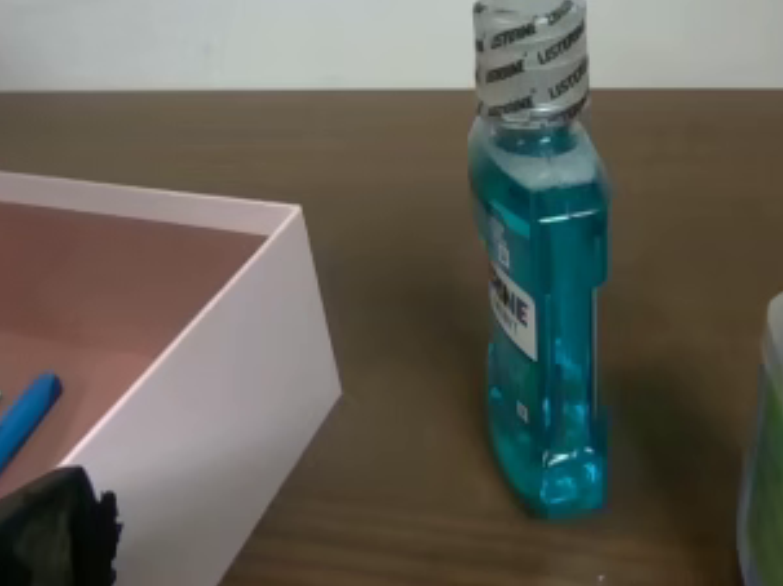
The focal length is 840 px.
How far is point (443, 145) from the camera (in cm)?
55.6
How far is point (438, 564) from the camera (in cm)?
28.1
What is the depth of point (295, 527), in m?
0.30
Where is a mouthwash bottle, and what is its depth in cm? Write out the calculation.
Location: (536, 161)
Opposite edges: (489, 255), (605, 246)
Size in the image = sqrt((605 - 489)^2 + (255 - 246)^2) = 116 px
Physical size: about 3.5 cm
Depth = focal length * physical size / size in the image = 840 * 3.5 / 116 = 25.3 cm
